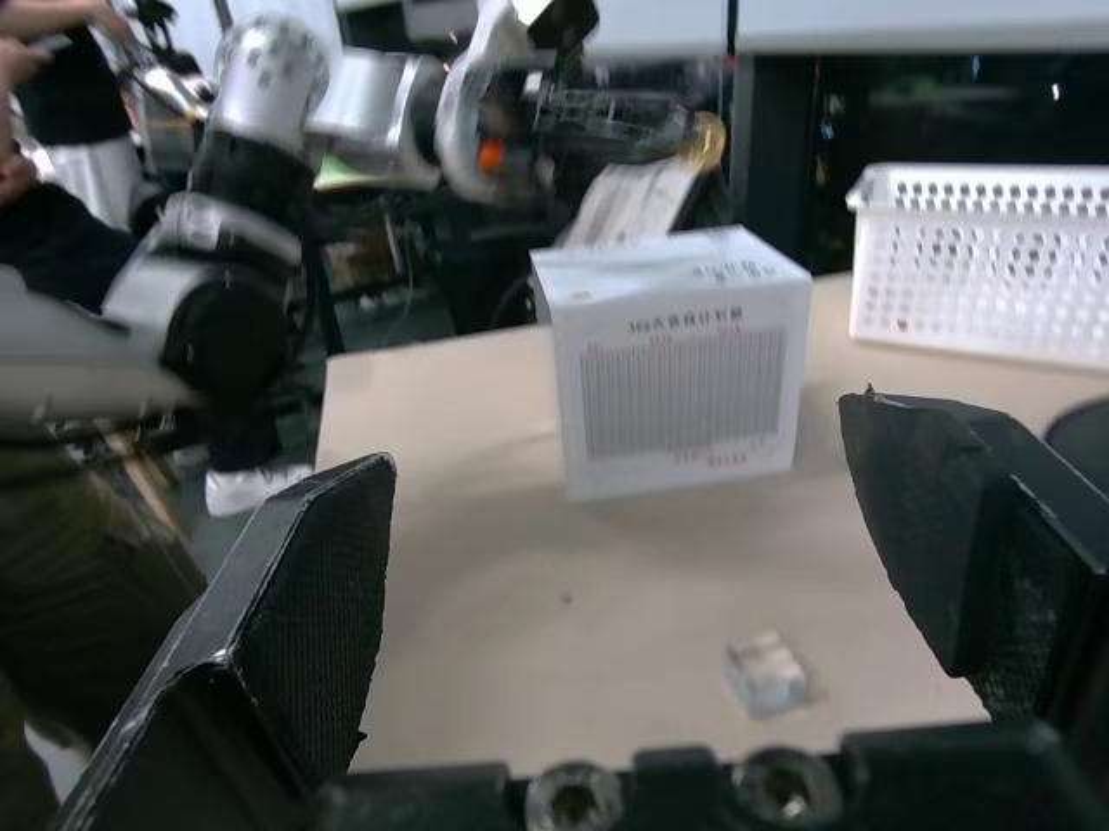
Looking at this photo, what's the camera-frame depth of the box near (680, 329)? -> About 41.5 centimeters from the camera.
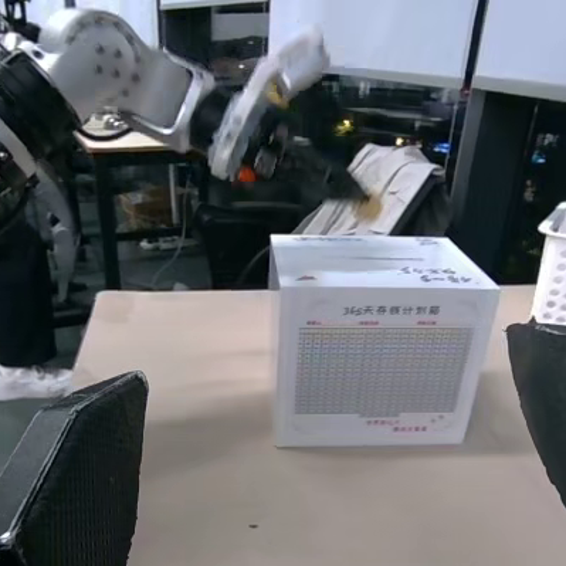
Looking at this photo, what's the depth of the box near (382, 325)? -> About 41.3 centimeters from the camera.
